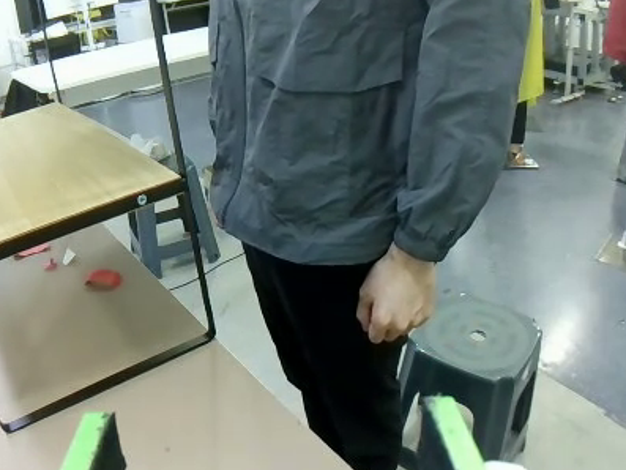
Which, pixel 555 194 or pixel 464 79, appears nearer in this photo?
pixel 464 79

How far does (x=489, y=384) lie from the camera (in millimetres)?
1058

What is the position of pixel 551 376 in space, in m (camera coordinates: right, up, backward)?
(0.703, -0.399, -1.552)

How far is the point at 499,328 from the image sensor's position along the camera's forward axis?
3.863 feet

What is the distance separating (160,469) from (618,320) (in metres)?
1.778

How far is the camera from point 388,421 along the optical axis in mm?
812

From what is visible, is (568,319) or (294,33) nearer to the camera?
(294,33)

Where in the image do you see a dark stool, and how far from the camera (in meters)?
(475, 344), 1.147 meters

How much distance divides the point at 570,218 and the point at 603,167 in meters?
0.637

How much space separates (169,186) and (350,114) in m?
0.215

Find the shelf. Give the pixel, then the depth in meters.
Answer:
[41, 171], 0.505 meters

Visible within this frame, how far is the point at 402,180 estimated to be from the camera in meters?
0.608

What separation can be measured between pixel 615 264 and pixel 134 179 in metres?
2.073

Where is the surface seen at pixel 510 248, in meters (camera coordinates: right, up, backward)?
(0.798, -0.048, -2.238)

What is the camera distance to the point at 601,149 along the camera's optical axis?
3003 millimetres

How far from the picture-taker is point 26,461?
39.0 centimetres

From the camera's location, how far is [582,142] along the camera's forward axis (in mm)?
3112

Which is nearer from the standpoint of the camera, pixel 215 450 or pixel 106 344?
pixel 215 450

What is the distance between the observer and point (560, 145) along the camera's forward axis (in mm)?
3112
